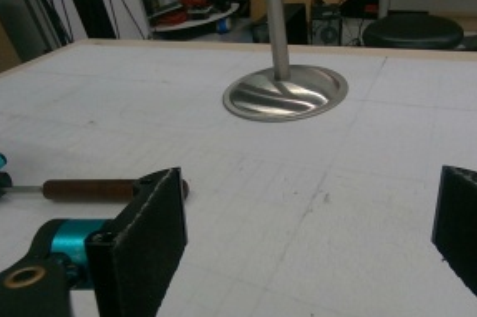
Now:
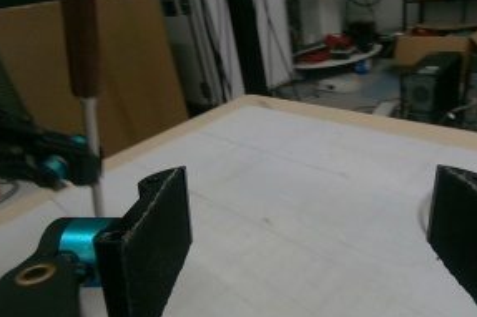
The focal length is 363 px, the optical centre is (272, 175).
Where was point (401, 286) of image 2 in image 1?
[199, 140]
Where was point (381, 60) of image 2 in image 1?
[240, 19]
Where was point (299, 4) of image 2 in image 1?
out of view
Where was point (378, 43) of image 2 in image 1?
[234, 2]
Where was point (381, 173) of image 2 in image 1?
[197, 76]
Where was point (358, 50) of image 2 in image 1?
[215, 9]
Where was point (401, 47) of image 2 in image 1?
[254, 3]
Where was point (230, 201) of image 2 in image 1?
[57, 116]
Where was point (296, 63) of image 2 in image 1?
[154, 26]
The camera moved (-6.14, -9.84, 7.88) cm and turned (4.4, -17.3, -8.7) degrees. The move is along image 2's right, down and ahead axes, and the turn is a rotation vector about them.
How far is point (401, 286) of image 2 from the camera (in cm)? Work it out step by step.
Match in image 1: (199, 140)
Lens distortion: small
Without the rotation = (199, 140) rotated by (-4.4, 17.3, 8.7) degrees = (313, 166)
Parallax in y = 166 - 286 = -120 px
Pixels from centre = 166 - 175 = -9 px
Depth = (focal length * move down - pixels from centre * move ahead) / parallax = (363 * (-9.84) - (-9) * 7.88) / (-120) = (-3571.92 - (-70.92)) / (-120) = -3501 / (-120) = 29.2 cm
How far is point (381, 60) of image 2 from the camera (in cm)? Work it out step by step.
Match in image 1: (240, 19)
Lens distortion: small
Without the rotation = (240, 19) rotated by (-4.4, 17.3, 8.7) degrees = (372, 53)
Parallax in x = 372 - 381 = -9 px, too small to triangulate
Depth: about 327.4 cm
